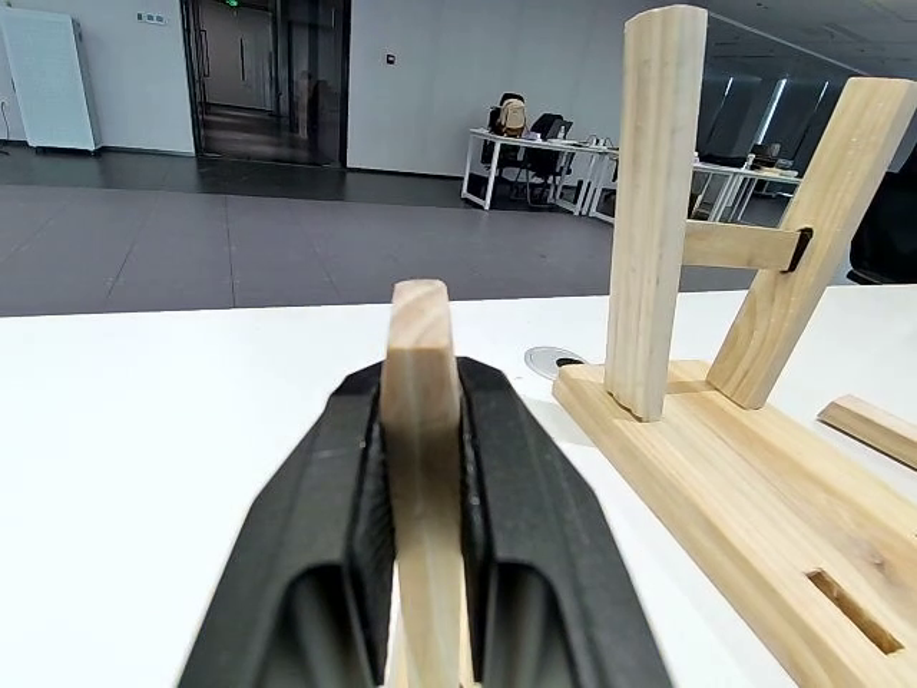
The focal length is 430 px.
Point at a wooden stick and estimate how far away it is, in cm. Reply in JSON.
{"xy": [664, 39], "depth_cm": 20.1}
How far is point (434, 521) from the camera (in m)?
0.08
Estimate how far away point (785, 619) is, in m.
0.18
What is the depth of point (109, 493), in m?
0.21
